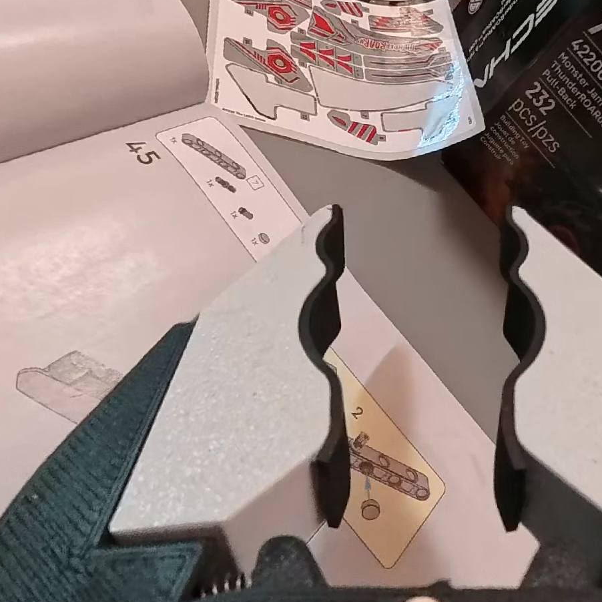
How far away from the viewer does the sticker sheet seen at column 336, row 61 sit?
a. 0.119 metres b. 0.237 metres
b
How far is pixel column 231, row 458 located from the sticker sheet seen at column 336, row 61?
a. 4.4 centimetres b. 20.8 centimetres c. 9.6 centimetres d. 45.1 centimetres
b
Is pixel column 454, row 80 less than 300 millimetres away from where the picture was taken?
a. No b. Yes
b
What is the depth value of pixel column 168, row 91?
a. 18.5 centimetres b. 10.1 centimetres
a
